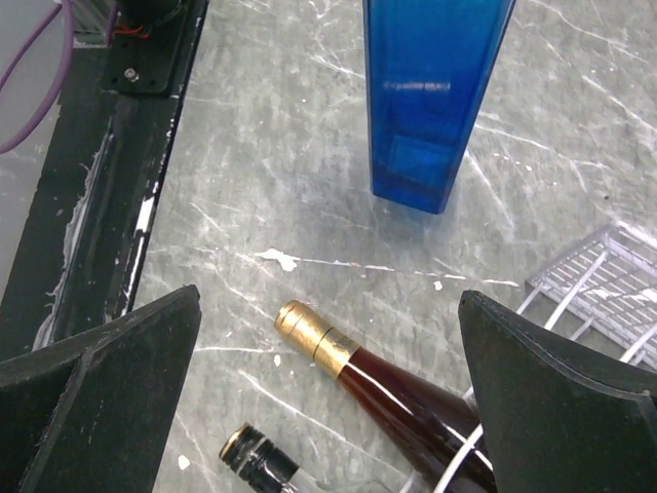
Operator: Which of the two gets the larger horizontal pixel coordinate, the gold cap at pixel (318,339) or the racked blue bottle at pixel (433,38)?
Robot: the racked blue bottle
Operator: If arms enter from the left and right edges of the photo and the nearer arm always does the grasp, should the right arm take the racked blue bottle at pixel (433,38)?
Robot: yes
